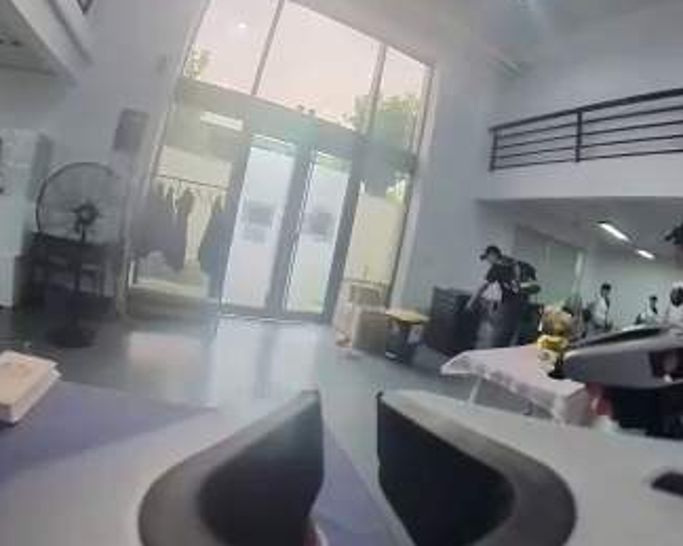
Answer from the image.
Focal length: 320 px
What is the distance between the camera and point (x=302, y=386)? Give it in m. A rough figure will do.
2.58 metres from the camera.
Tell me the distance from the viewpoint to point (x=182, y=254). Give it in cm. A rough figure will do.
That's 319 centimetres.
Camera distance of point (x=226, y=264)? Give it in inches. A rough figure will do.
It's roughly 148 inches from the lens.
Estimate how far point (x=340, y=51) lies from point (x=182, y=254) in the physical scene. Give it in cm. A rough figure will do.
Roughly 348 centimetres in a straight line.
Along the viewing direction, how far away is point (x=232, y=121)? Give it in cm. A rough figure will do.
Depth: 347 centimetres.
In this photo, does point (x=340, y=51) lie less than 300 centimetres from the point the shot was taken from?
No.
